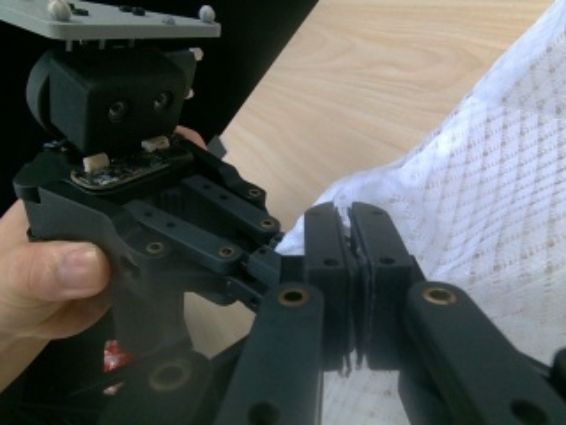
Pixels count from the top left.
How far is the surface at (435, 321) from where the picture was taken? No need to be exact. 6 centimetres
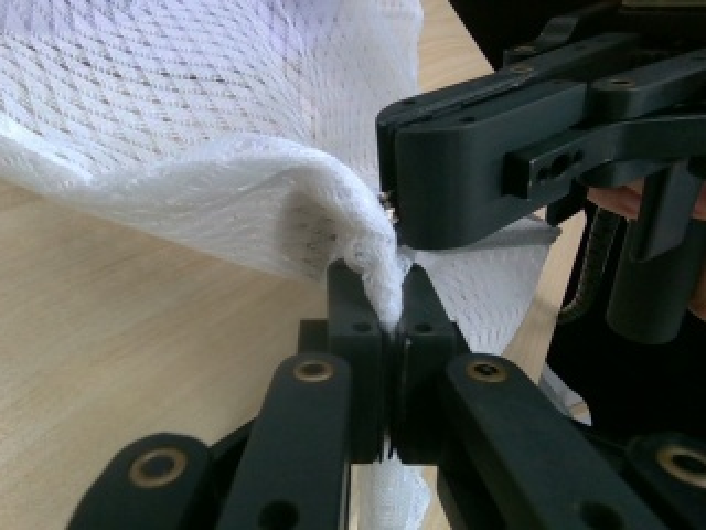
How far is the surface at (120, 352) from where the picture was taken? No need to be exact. 13 centimetres
